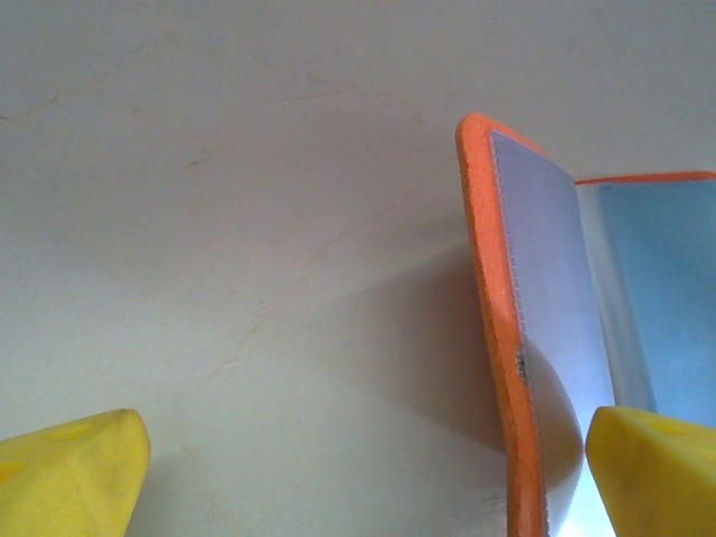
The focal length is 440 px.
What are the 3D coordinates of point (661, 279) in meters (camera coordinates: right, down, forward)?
(0.098, 0.004, 0.141)

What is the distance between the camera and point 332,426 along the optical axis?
0.121 meters

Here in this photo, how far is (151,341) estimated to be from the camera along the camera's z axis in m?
0.117

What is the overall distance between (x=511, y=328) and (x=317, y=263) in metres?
0.060

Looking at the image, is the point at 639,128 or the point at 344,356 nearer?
the point at 344,356

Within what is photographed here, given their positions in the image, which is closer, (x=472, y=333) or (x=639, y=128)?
(x=472, y=333)

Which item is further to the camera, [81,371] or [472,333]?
[472,333]

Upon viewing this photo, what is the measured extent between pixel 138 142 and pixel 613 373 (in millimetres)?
155

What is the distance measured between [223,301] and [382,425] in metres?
0.056

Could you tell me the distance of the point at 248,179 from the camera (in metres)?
0.130

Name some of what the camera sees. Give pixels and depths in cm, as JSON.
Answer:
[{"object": "card holder", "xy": [543, 301], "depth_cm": 9.8}]

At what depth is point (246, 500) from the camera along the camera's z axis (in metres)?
0.114

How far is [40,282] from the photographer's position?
11.4 cm

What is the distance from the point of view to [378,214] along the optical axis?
0.135 m

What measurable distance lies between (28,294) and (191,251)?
0.042 meters

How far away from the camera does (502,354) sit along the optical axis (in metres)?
0.088

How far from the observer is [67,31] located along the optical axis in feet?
0.419

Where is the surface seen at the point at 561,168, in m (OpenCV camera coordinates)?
(0.069, -0.034, 0.149)
